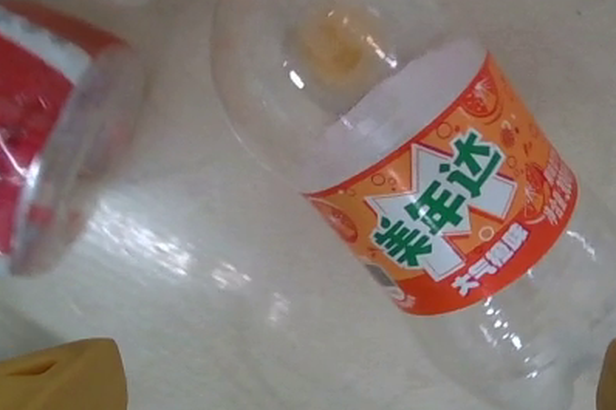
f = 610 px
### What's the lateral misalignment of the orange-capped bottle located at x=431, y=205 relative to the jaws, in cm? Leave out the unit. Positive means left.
-1.4

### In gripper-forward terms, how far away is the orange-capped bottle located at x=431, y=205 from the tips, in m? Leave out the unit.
0.040

